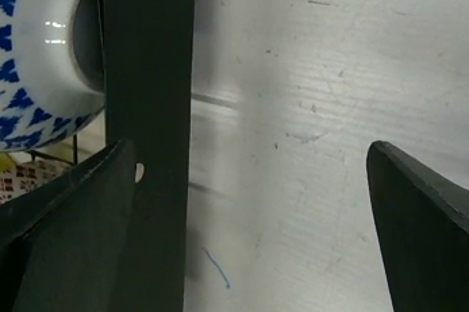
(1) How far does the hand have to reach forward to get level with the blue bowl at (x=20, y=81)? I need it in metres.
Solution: 0.009
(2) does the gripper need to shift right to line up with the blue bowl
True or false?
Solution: false
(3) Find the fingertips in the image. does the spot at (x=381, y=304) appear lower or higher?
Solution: lower
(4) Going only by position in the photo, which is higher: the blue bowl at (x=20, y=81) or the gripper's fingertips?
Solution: the blue bowl at (x=20, y=81)
